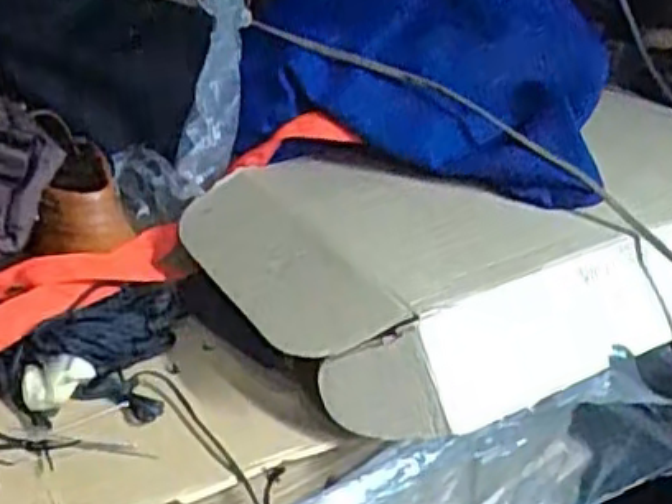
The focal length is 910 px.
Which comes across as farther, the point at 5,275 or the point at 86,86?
the point at 86,86

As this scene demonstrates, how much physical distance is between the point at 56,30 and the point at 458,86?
0.304 meters

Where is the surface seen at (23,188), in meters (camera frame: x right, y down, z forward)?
(-0.192, -0.039, 0.560)

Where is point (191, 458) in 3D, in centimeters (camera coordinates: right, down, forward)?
(-7.9, 11.3, 49.2)

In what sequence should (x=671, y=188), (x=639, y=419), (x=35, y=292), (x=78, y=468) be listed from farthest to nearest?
1. (x=639, y=419)
2. (x=671, y=188)
3. (x=35, y=292)
4. (x=78, y=468)

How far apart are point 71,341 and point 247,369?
0.108 m

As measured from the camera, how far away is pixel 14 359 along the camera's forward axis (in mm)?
516

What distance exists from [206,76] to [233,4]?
1.96 inches

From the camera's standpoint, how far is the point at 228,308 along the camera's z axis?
0.577 m

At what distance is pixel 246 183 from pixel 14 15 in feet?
0.794

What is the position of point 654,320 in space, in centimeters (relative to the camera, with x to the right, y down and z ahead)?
(19.5, 4.2, 56.5)

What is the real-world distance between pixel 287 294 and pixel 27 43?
0.335 meters

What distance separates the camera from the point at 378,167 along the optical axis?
625mm

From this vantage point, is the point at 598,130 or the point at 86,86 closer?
the point at 598,130

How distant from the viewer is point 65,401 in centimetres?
51.2

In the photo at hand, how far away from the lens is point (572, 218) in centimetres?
58.2

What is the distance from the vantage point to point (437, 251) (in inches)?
21.47

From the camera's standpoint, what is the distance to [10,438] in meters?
0.488

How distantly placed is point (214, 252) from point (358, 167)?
117 millimetres

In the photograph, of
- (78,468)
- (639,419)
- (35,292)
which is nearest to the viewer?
(78,468)

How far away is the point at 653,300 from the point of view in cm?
56.6

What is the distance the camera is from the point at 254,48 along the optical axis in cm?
62.8

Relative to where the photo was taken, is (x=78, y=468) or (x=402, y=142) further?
(x=402, y=142)
